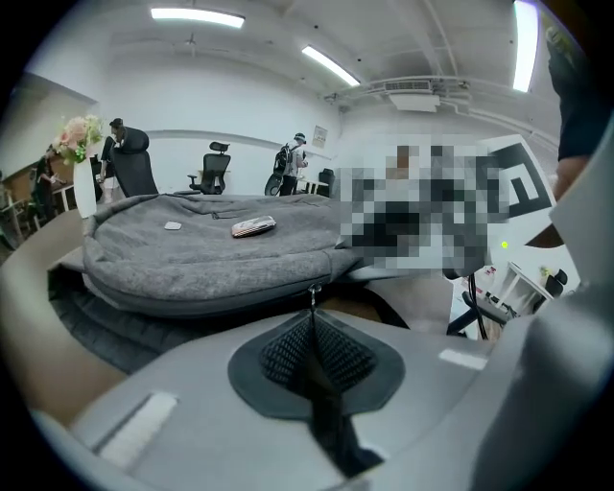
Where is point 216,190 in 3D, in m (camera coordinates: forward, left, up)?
(2.079, 1.526, 0.828)

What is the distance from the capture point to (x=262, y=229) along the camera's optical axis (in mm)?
224

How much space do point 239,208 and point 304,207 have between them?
0.15 m

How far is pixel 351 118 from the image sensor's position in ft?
10.30

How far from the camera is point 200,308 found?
0.07 m

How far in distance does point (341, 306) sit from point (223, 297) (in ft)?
0.46

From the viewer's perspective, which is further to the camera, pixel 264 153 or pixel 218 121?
pixel 264 153

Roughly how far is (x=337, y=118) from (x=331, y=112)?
0.24 meters

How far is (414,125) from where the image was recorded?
6.850 ft

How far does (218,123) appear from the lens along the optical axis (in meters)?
2.03

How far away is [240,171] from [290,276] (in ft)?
11.15

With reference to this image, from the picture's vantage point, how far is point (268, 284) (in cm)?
9.9

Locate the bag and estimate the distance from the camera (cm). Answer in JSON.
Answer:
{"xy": [192, 253], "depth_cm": 13.0}

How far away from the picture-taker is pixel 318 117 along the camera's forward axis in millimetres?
3003

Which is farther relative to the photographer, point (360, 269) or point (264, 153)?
point (264, 153)

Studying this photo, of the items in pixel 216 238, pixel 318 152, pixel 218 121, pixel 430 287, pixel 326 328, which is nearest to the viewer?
pixel 326 328

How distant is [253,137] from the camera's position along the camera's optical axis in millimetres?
2550

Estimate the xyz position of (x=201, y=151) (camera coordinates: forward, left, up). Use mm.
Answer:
(2147, 2062, 1727)
